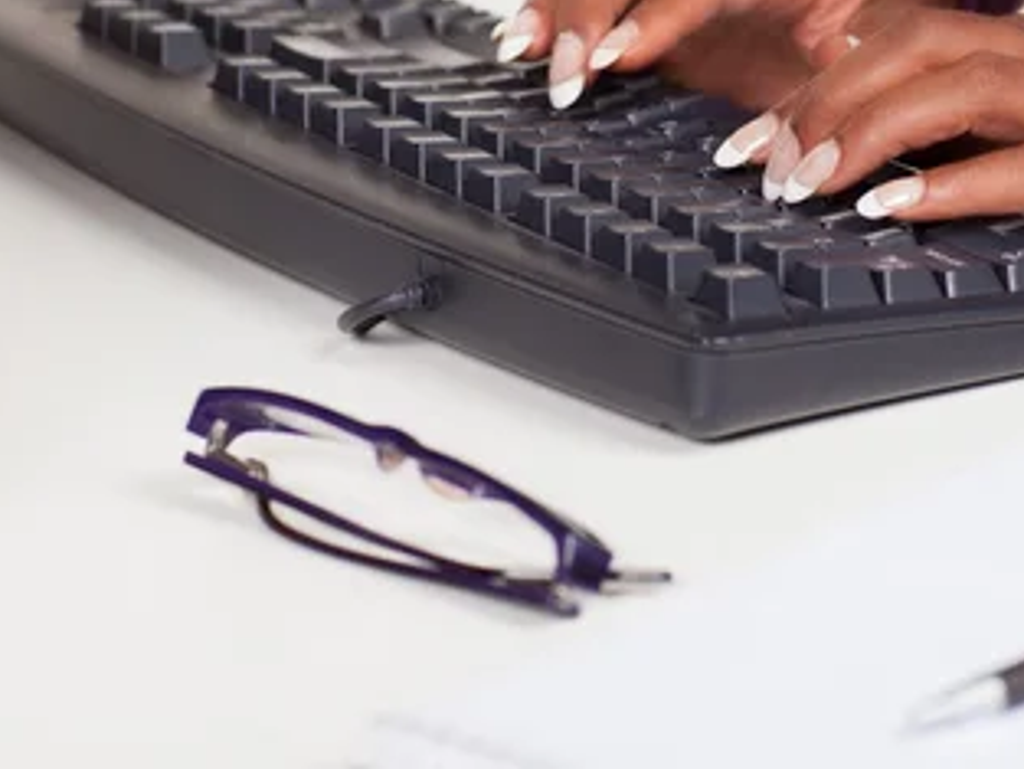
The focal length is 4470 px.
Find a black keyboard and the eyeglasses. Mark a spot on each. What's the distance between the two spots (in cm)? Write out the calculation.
Black keyboard: at (508, 194), depth: about 130.7 cm
Eyeglasses: at (368, 505), depth: about 120.0 cm
Offset in the image plane: about 8.7 cm
Depth offset = 130.7 - 120.0 = 10.7 cm
Distance = sqrt(offset in the image plane^2 + depth offset^2) = sqrt(8.7^2 + 10.7^2) = 13.8 cm
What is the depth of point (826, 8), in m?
1.621
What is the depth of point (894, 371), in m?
1.261
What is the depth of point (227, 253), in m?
1.406
